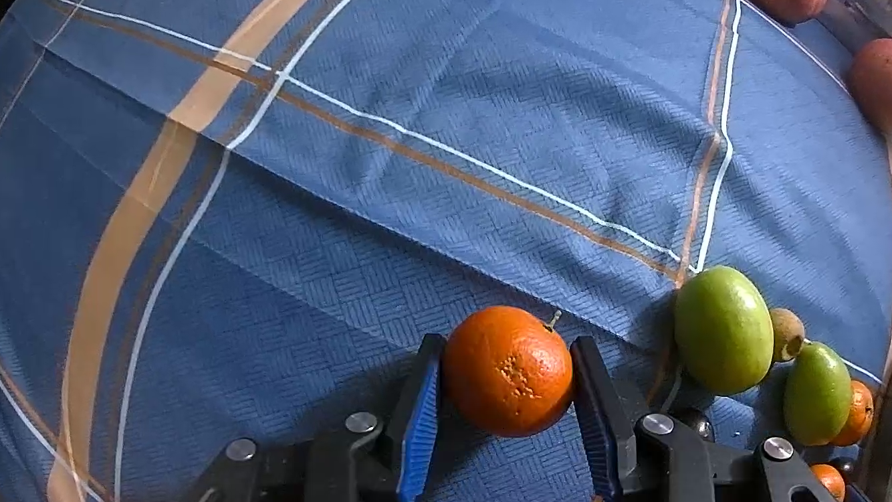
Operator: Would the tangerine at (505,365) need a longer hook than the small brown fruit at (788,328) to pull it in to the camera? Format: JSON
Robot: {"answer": "no"}
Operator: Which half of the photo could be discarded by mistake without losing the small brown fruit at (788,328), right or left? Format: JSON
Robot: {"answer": "left"}
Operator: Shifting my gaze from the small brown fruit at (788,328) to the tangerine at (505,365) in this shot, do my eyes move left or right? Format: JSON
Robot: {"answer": "left"}
